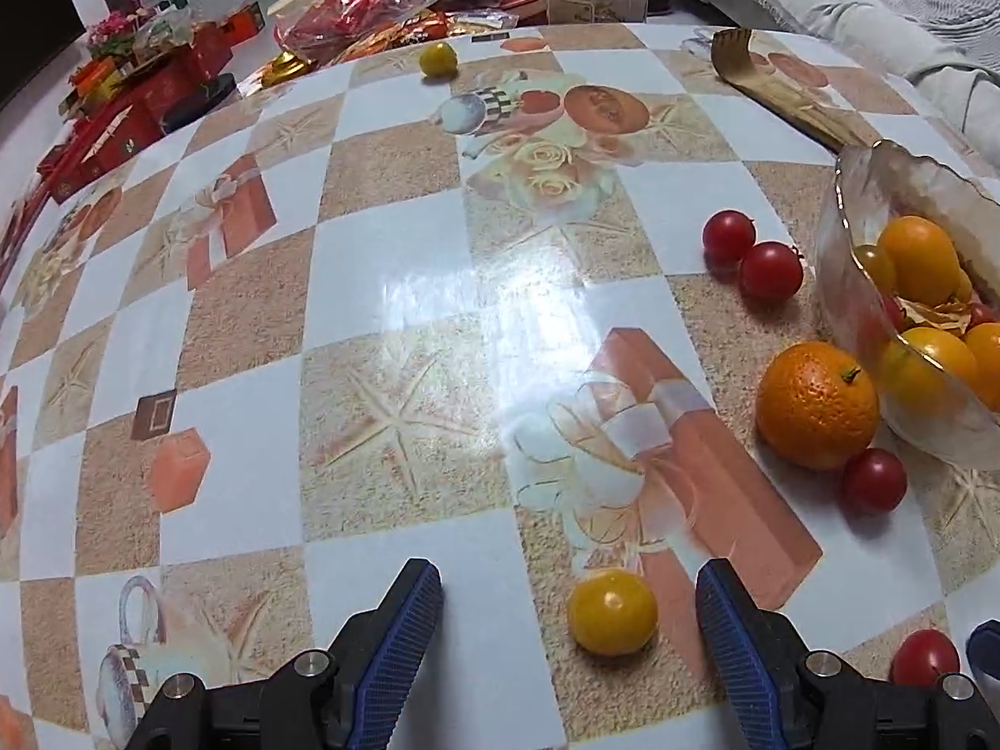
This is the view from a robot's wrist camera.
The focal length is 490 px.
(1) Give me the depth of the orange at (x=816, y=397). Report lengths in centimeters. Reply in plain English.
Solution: The orange at (x=816, y=397) is at a depth of 11.5 centimeters.
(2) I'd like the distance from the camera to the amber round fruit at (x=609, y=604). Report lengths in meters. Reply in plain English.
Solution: From the viewpoint of this photo, the amber round fruit at (x=609, y=604) is 0.105 meters away.
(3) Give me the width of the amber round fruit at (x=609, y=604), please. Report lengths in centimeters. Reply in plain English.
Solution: Measured across, the amber round fruit at (x=609, y=604) comes to 2.1 centimeters.
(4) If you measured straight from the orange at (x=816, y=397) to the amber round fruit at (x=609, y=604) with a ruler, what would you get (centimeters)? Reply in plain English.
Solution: The amber round fruit at (x=609, y=604) lies at a distance from the orange at (x=816, y=397) of about 7.4 centimeters.
